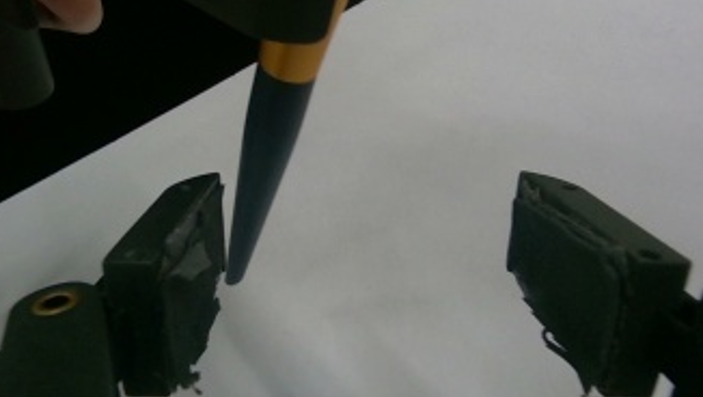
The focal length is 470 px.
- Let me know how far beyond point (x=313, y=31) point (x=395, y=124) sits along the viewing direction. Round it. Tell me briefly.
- With point (x=313, y=31) set to zero depth, point (x=395, y=124) sits at 0.22 m.
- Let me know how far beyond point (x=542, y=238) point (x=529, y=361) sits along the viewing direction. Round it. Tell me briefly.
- With point (x=542, y=238) set to zero depth, point (x=529, y=361) sits at 0.07 m.
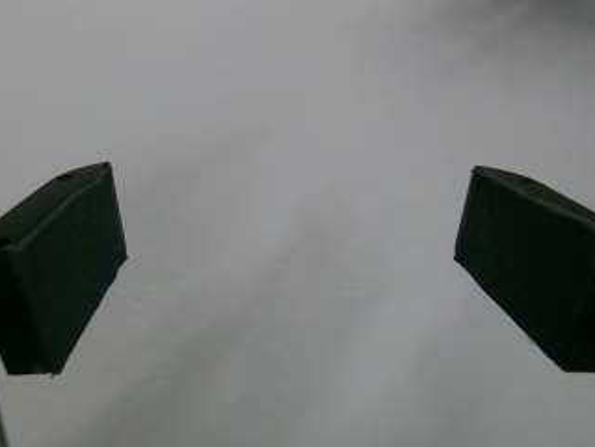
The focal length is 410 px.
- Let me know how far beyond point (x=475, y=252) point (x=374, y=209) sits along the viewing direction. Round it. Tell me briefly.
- With point (x=475, y=252) set to zero depth, point (x=374, y=209) sits at 0.09 m.
